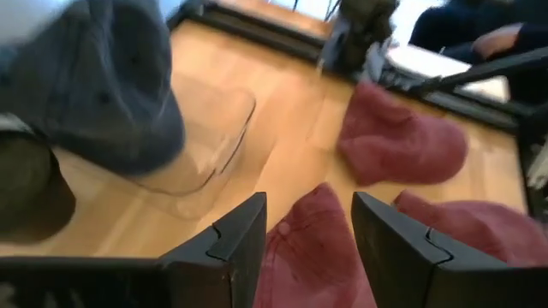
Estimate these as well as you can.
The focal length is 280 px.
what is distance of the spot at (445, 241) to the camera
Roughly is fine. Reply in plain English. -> It's 65 millimeters away.
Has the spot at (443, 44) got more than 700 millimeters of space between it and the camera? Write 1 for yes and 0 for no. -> 1
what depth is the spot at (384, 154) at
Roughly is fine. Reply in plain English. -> Around 424 millimeters.
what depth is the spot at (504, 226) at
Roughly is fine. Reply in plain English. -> 376 millimeters, roughly.
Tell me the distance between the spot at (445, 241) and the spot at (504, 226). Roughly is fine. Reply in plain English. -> They're about 421 millimeters apart.
